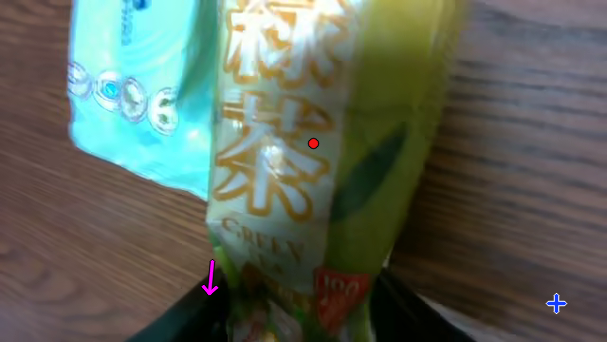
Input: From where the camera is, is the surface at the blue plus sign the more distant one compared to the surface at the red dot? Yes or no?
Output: yes
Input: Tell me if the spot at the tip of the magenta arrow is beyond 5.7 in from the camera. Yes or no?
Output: no
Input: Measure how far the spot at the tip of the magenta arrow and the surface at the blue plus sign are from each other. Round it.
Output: 4 in
